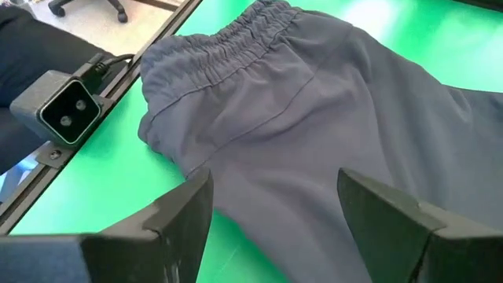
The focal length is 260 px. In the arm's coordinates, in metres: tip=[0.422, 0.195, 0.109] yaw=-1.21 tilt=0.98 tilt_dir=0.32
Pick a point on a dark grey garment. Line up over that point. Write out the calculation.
Dark grey garment: pixel (287, 101)
Where the gripper would land: (260, 227)
Gap right in the picture ≈ 0.025 m
Gap up in the picture ≈ 0.106 m
Picture right, in the arm's axes = (cos(yaw), sin(yaw)) = (cos(-1.21), sin(-1.21)) = (0.353, -0.936)
Picture up, in the arm's axes = (-sin(yaw), cos(yaw)) = (0.936, 0.353)
Move = gap right * picture right + gap up * picture up = 0.025 * (0.353, -0.936) + 0.106 * (0.936, 0.353) = (0.108, 0.014) m
Target = tip + move = (0.422, 0.195) + (0.108, 0.014) = (0.530, 0.209) m
Distance to move = sqrt(0.108^2 + 0.014^2) = 0.109 m
Lined up before moving (within 0.02 m)? 0.109 >= 0.02, so no
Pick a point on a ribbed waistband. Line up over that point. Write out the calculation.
Ribbed waistband: pixel (187, 62)
Where the gripper would land: (260, 227)
Gap right in the picture ≈ -0.055 m
Gap up in the picture ≈ 0.104 m
Picture right, in the arm's axes = (cos(yaw), sin(yaw)) = (cos(-1.21), sin(-1.21)) = (0.353, -0.936)
Picture up, in the arm's axes = (-sin(yaw), cos(yaw)) = (0.936, 0.353)
Move = gap right * picture right + gap up * picture up = -0.055 * (0.353, -0.936) + 0.104 * (0.936, 0.353) = (0.078, 0.088) m
Target = tip + move = (0.422, 0.195) + (0.078, 0.088) = (0.500, 0.283) m
Distance to move = sqrt(0.078^2 + 0.088^2) = 0.118 m
Lined up before moving (within 0.02 m)? 0.118 >= 0.02, so no
